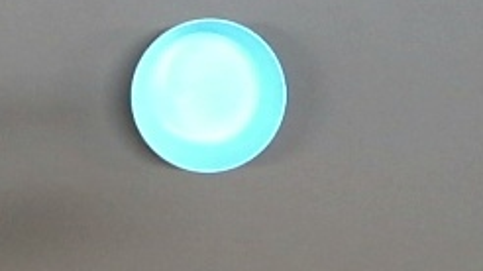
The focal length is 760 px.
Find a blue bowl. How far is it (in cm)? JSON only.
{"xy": [209, 79], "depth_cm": 61.6}
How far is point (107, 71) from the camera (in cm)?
62.3
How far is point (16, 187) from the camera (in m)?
0.636
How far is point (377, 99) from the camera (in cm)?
63.0
